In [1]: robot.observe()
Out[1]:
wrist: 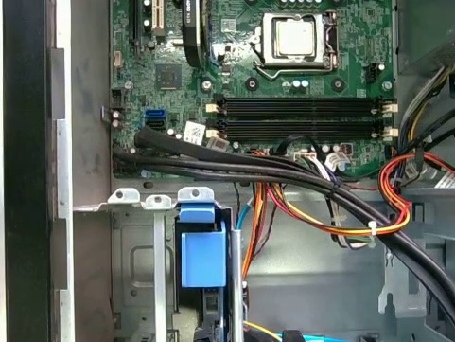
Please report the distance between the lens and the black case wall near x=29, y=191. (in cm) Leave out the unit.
15.9
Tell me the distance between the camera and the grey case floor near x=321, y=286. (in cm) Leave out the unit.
33.3
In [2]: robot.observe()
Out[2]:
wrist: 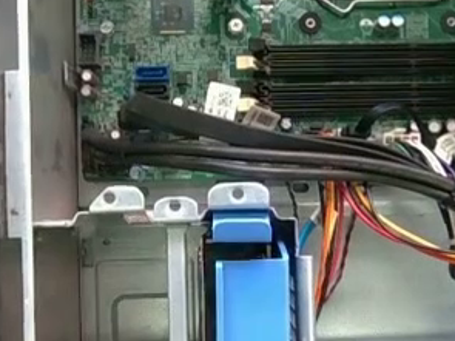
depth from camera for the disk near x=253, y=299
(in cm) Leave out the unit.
17.0
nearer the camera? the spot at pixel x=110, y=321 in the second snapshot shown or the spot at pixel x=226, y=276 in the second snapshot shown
spot at pixel x=226, y=276 in the second snapshot shown
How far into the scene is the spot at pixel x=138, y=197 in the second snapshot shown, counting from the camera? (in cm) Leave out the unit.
17.1
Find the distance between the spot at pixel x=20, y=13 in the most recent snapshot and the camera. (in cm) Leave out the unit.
16.7
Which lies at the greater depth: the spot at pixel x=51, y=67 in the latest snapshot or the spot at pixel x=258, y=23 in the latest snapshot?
spot at pixel x=258, y=23 in the latest snapshot
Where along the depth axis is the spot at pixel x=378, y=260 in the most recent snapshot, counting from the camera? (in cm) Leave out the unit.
32.7
